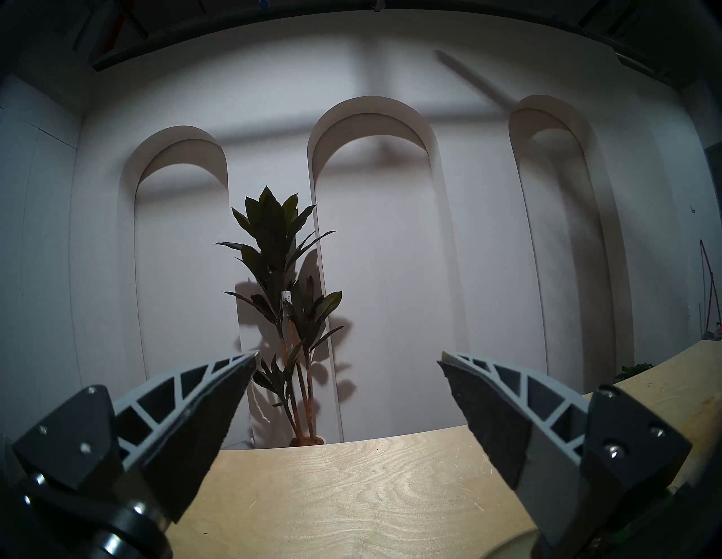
distance point (x=559, y=246) to point (x=148, y=181) (meters)	2.9
point (x=134, y=309) z distance from camera (meters)	1.7
point (x=559, y=246) observed depth (meters)	1.8
